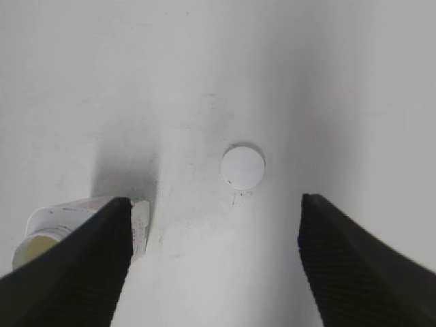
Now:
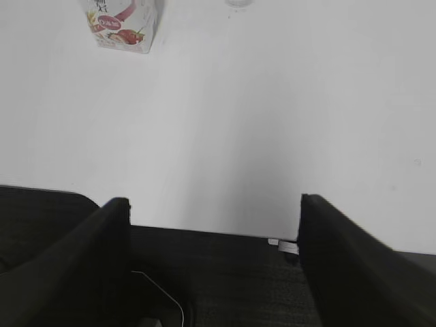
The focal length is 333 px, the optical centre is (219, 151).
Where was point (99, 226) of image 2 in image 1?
on the gripper
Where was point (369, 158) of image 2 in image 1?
out of view
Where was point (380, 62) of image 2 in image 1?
[424, 256]
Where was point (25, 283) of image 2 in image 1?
on the gripper
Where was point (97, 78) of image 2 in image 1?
hidden
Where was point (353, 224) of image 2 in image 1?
on the gripper
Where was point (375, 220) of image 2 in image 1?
out of view
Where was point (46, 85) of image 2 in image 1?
hidden
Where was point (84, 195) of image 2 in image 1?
out of view
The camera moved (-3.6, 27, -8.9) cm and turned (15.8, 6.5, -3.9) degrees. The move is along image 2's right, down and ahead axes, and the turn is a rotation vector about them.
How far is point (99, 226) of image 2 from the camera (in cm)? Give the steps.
In image 1: it moves with the camera, so can't triangulate
Depth ≈ 9.4 cm
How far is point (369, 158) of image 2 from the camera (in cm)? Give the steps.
In image 1: out of view, so can't triangulate
Depth ≈ 32.8 cm
